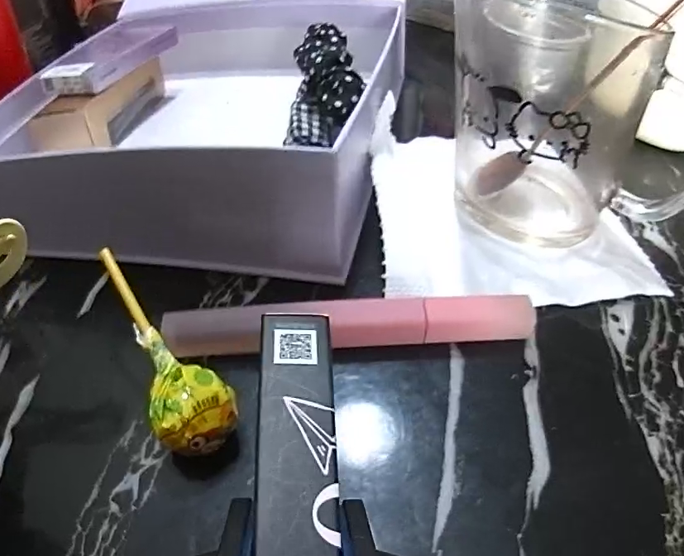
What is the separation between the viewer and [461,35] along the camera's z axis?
17.4cm

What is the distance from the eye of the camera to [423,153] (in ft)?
0.862

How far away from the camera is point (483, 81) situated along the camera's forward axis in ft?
0.567

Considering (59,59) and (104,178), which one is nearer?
(104,178)

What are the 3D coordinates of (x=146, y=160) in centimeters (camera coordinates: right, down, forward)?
(-6.9, -4.5, 17.4)

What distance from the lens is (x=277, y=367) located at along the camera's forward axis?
12.3 centimetres

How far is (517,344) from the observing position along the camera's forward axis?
177mm

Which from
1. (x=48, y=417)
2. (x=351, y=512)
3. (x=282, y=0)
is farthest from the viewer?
(x=282, y=0)

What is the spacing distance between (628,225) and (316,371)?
7.63 inches

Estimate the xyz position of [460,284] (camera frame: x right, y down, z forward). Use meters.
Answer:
(0.046, 0.001, 0.194)

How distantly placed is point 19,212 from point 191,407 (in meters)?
0.147

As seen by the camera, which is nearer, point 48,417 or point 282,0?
point 48,417

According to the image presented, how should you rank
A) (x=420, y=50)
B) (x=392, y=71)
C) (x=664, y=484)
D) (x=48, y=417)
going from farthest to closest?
(x=420, y=50), (x=392, y=71), (x=48, y=417), (x=664, y=484)

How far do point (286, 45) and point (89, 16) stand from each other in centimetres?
20.9

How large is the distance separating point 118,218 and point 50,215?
0.126 ft

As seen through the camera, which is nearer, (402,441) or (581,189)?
(402,441)

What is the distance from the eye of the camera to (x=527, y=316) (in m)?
0.169

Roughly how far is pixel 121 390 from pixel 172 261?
0.063 meters

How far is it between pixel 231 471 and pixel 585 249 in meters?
0.176

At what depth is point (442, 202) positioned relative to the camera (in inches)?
9.08

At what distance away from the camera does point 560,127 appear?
0.164 metres

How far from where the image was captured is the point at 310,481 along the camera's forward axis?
0.103 m

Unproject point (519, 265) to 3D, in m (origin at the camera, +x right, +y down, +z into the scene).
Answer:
(0.073, -0.007, 0.203)
